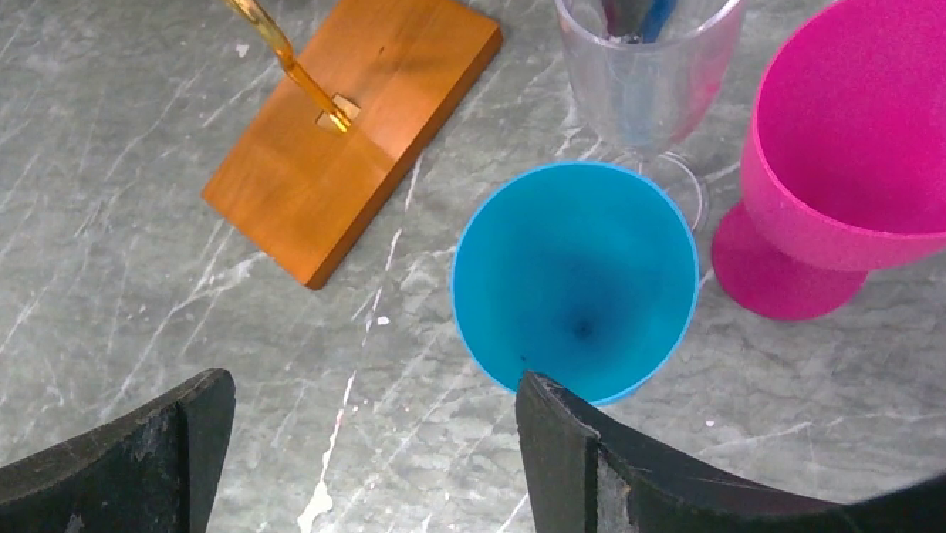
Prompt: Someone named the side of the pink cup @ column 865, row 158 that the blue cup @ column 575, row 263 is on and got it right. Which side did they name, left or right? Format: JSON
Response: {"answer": "left"}

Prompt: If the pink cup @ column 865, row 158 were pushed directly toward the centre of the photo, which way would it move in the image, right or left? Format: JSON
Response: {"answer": "left"}

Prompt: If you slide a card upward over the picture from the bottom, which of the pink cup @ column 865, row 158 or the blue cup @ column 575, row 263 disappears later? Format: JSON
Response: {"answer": "the pink cup"}

